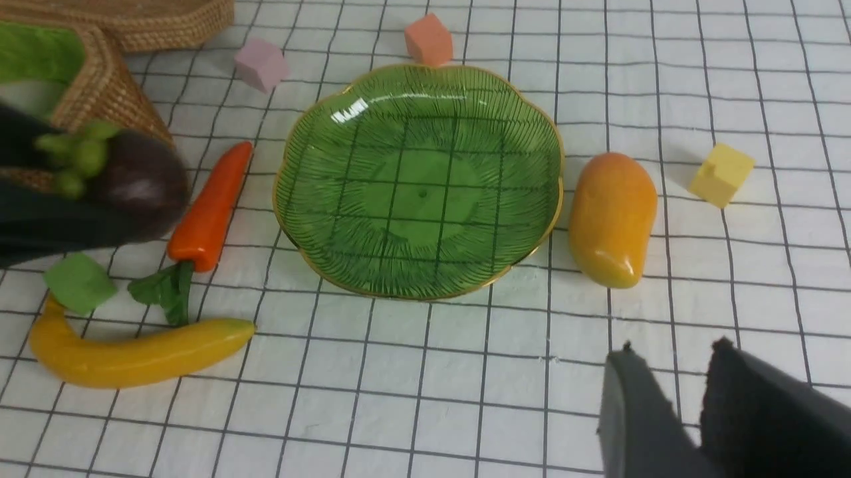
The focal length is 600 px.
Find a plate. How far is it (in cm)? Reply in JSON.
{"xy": [417, 194], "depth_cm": 54.9}
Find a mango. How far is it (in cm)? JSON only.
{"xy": [613, 210], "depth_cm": 46.2}
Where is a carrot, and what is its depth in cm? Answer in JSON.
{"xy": [196, 243], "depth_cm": 50.2}
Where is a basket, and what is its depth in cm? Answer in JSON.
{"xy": [151, 25], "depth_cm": 55.2}
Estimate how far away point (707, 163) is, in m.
0.50
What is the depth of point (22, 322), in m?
0.52
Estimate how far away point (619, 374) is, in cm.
10.0
